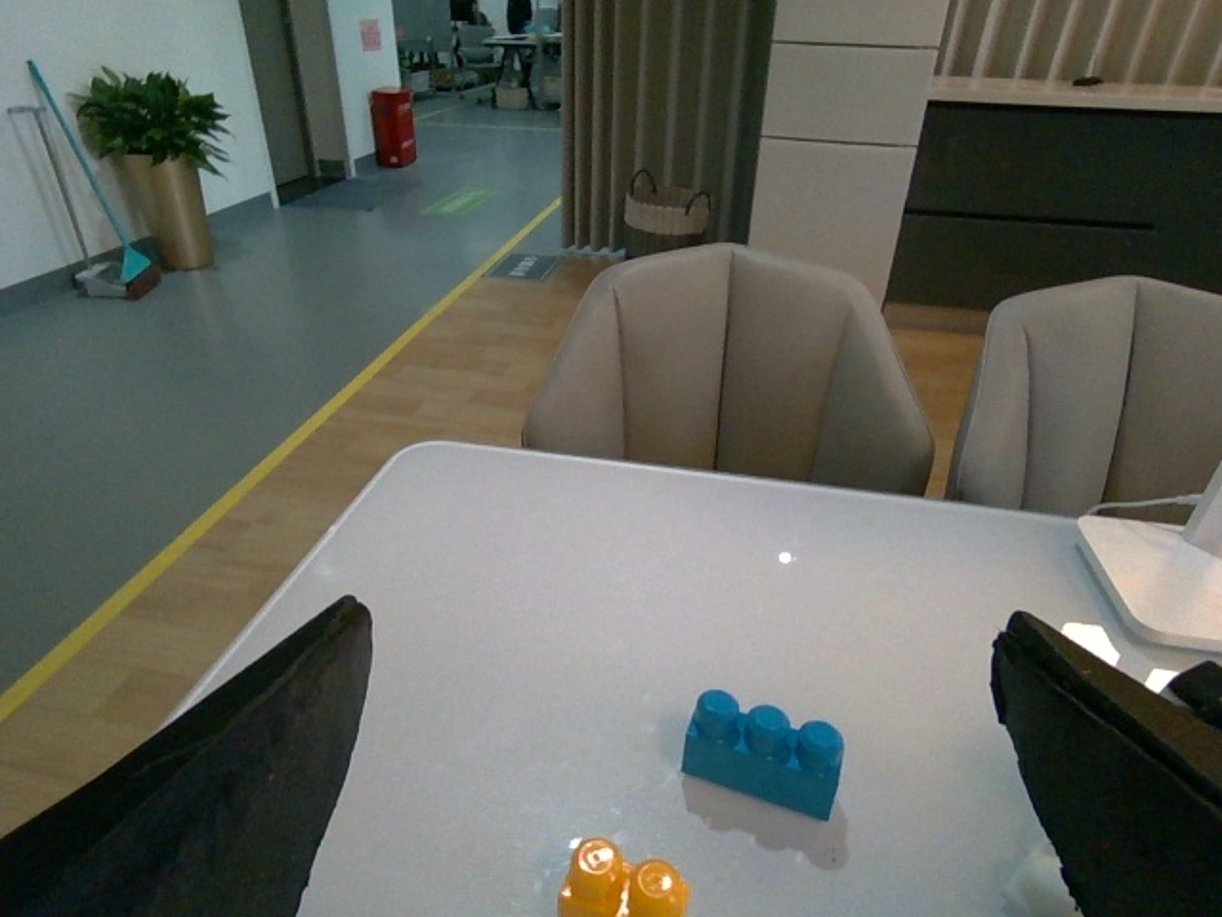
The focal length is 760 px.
- distance between the white lamp at 1159,572 and the blue brick at 749,753: 465 millimetres
- the blue brick at 749,753 size along longest axis: 91 millimetres
